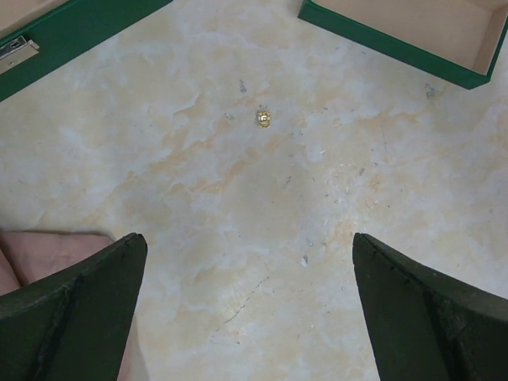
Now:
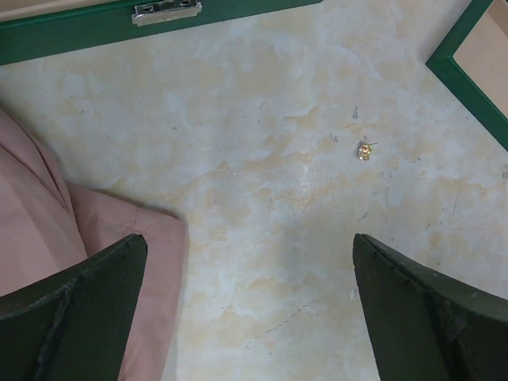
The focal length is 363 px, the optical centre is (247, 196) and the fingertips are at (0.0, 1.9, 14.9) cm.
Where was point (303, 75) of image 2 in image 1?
[179, 70]
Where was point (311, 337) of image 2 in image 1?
[275, 316]
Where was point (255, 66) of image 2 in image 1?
[131, 78]
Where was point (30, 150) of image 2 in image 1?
out of view
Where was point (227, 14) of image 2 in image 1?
[88, 42]
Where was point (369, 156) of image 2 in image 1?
[270, 122]
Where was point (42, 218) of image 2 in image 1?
out of view
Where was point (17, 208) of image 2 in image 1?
out of view
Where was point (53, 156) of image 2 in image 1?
out of view
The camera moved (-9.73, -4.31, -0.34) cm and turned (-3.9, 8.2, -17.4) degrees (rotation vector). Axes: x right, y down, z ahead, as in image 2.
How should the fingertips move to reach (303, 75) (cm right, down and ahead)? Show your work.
Match in image 1: (179, 70)
Lens distortion: small
With the camera's turn undone = (179, 70) rotated by (3.9, -8.2, 17.4) degrees = (169, 14)
Disparity in x = 169 - 303 = -134 px
Pixels from centre = 169 - 247 = -78 px
Depth = (focal length * move right - pixels from centre * move ahead) / disparity = (363 * (-9.73) - (-78) * (-0.34)) / (-134) = (-3531.99 - 26.52) / (-134) = -3558.51 / (-134) = 26.6 cm
Right of the camera = (x - centre x) * depth / focal length = (303 - 247) * 26.6 / 363 = 4.1 cm
Down from the camera = (y - centre y) * depth / focal length = (75 - 196) * 26.6 / 363 = -8.9 cm
Offset = (right, down, depth) - fingertips = (4.1, -8.9, 26.6) - (0.0, 1.9, 14.9) = (4.1, -10.8, 11.7) cm
Between the fingers? no
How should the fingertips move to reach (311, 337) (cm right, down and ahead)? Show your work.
Match in image 1: (275, 316)
Lens distortion: small
With the camera's turn undone = (275, 316) rotated by (3.9, -8.2, 17.4) degrees = (191, 285)
Disparity in x = 191 - 311 = -120 px
Pixels from centre = 191 - 247 = -56 px
Depth = (focal length * move right - pixels from centre * move ahead) / disparity = (363 * (-9.73) - (-56) * (-0.34)) / (-120) = (-3531.99 - 19.04) / (-120) = -3551.03 / (-120) = 29.6 cm
Right of the camera = (x - centre x) * depth / focal length = (311 - 247) * 29.6 / 363 = 5.2 cm
Down from the camera = (y - centre y) * depth / focal length = (337 - 196) * 29.6 / 363 = 11.5 cm
Offset = (right, down, depth) - fingertips = (5.2, 11.5, 29.6) - (0.0, 1.9, 14.9) = (5.2, 9.6, 14.7) cm
Between the fingers? no
